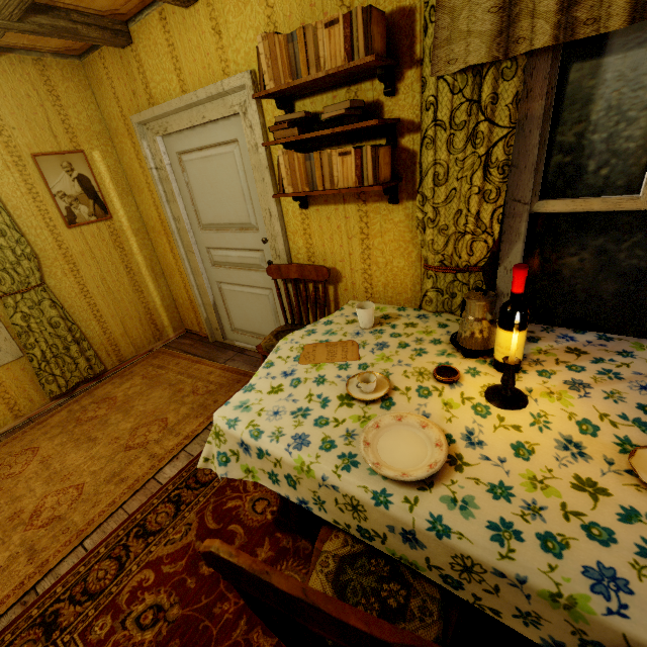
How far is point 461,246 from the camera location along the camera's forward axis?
5.64ft

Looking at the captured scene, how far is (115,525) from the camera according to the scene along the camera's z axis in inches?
78.5

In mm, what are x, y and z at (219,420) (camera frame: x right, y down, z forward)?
(-455, 423, 1419)

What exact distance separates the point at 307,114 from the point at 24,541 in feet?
10.1

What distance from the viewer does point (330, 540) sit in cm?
116

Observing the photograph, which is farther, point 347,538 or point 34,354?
point 34,354

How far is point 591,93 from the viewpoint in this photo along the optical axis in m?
1.37

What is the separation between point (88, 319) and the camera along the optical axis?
3.35 metres

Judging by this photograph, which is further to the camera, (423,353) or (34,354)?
(34,354)

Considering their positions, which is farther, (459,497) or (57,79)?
(57,79)

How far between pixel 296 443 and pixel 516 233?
151 centimetres

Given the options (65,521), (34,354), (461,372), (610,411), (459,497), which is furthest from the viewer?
(34,354)

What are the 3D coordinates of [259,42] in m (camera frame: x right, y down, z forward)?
(-0.35, -1.52, 1.75)

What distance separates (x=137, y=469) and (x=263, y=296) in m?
1.73

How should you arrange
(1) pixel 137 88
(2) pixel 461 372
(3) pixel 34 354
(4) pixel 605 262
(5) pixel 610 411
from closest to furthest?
1. (5) pixel 610 411
2. (2) pixel 461 372
3. (4) pixel 605 262
4. (1) pixel 137 88
5. (3) pixel 34 354

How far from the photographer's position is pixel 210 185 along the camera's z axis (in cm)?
286

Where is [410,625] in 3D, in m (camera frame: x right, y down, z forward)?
(0.25, 0.86, 0.92)

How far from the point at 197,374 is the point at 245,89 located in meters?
2.52

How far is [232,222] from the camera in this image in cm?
293

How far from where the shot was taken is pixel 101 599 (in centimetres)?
163

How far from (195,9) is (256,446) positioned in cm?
274

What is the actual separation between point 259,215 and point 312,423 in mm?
1974

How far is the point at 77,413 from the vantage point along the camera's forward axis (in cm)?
303
